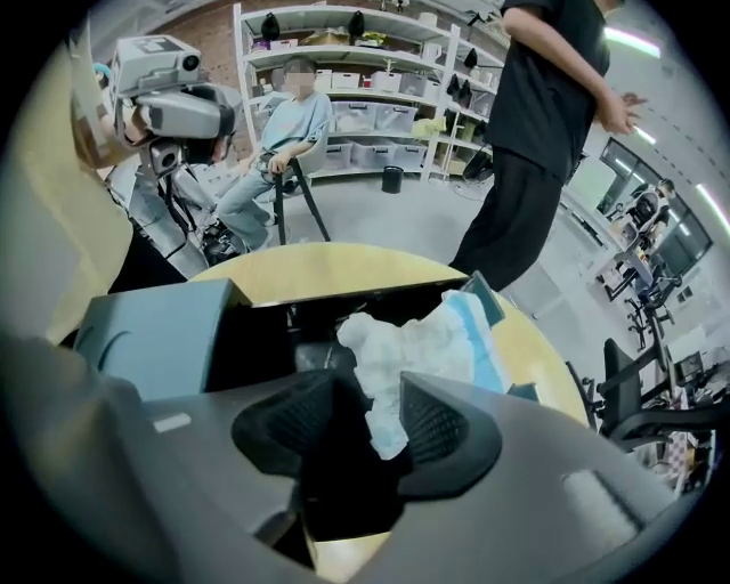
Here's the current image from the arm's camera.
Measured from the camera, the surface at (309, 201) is 0.93m away.
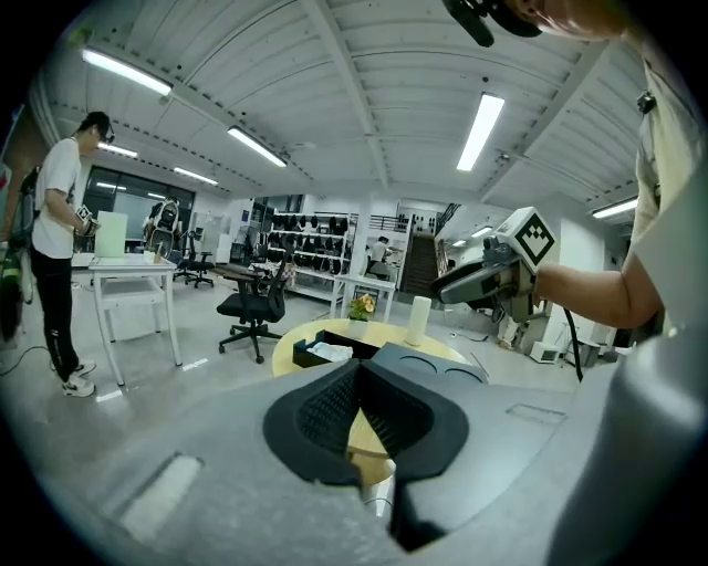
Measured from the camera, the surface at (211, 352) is 1.18m away.
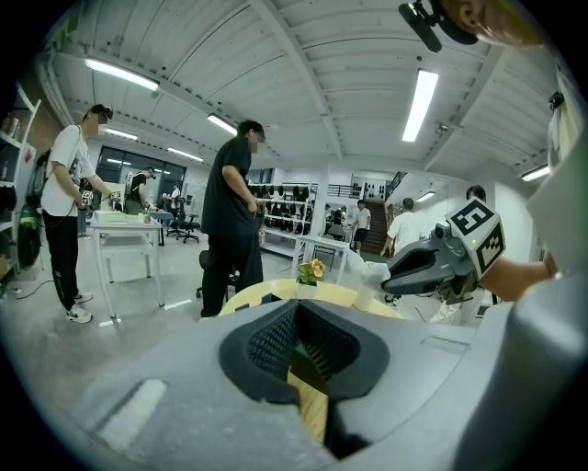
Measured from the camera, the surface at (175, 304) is 1.05m away.
